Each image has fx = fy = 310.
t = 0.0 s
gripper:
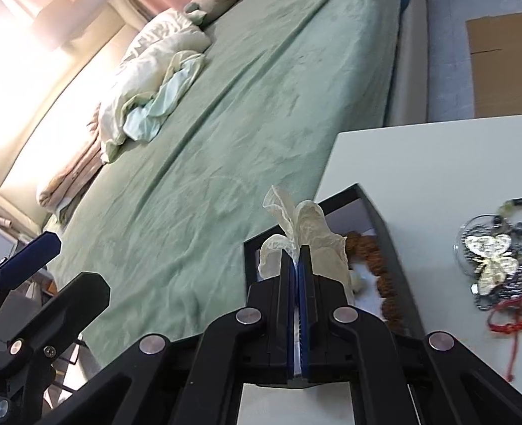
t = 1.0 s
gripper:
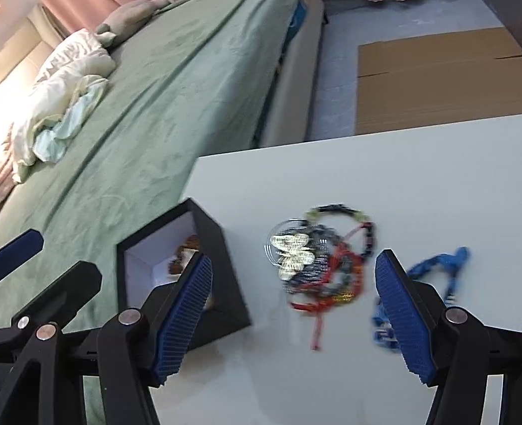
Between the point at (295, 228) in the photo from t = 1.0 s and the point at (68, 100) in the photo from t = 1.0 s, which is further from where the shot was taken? The point at (68, 100) in the photo from t = 1.0 s is the more distant one.
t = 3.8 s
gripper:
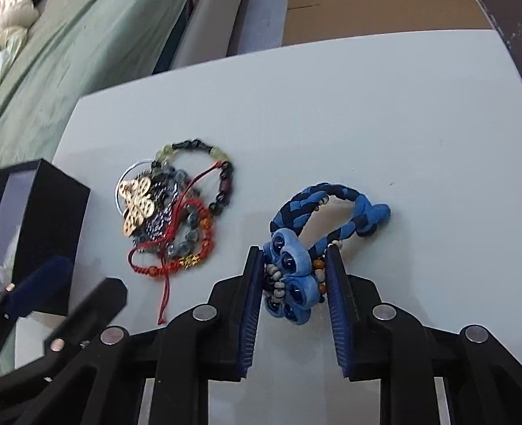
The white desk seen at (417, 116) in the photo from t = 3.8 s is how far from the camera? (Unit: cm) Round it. About 17cm.
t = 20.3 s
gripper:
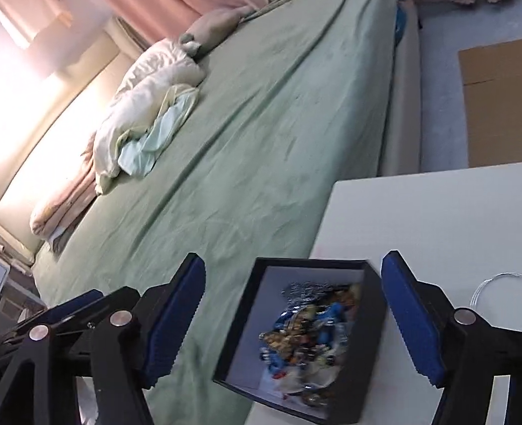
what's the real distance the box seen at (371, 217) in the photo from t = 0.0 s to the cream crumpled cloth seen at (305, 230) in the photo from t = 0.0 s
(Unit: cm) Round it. ~9cm
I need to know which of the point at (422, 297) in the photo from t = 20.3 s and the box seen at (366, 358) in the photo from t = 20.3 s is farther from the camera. the box seen at (366, 358) in the photo from t = 20.3 s
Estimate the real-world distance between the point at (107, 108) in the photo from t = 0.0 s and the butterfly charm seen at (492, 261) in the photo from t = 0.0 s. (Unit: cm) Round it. The distance is about 116cm.
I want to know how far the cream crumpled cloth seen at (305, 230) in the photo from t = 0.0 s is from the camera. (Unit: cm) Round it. The camera is 12cm from the cream crumpled cloth seen at (305, 230) in the photo from t = 0.0 s.
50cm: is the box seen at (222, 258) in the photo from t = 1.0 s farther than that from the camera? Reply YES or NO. NO
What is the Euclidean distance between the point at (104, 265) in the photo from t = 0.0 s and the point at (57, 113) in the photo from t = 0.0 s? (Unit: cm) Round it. Just about 170cm.
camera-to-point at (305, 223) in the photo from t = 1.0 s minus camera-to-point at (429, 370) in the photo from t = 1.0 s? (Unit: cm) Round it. Roughly 22cm farther from the camera.
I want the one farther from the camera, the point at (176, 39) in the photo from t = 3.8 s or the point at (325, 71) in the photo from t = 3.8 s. The point at (176, 39) in the photo from t = 3.8 s is the more distant one.
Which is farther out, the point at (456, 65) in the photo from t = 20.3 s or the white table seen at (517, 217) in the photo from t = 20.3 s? Probably the point at (456, 65) in the photo from t = 20.3 s.
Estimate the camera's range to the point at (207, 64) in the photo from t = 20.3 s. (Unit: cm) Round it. It's about 137cm away.
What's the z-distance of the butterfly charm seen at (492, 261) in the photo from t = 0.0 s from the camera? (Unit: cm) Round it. The butterfly charm seen at (492, 261) in the photo from t = 0.0 s sits about 16cm away.
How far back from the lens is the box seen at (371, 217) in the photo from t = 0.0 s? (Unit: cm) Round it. Around 19cm.
